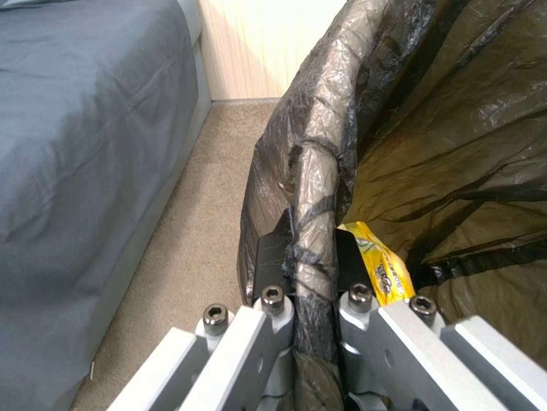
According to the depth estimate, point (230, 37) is 87.9 cm from the camera.
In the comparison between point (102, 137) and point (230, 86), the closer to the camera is point (102, 137).
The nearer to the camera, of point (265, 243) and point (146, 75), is point (265, 243).
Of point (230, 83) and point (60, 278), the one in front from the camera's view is point (60, 278).
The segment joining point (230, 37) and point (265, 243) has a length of 85.0 cm.
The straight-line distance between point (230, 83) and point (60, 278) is 68.6 cm.
